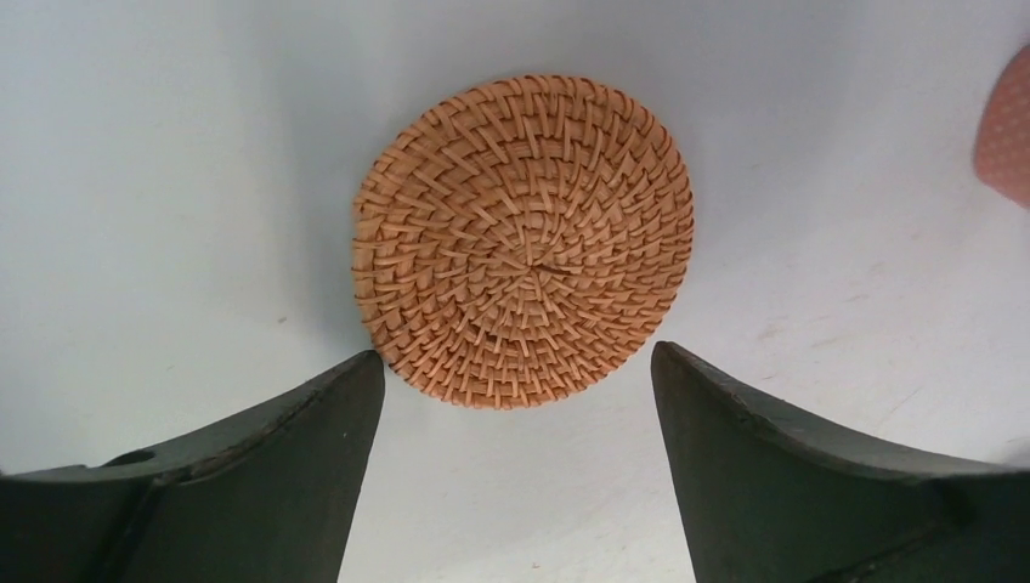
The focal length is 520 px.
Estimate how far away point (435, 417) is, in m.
0.16
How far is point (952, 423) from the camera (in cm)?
24.7
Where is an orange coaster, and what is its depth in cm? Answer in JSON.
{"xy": [1002, 140], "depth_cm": 16.5}
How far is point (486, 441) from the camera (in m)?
0.17
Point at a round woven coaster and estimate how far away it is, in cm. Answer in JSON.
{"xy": [524, 205], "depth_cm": 13.0}
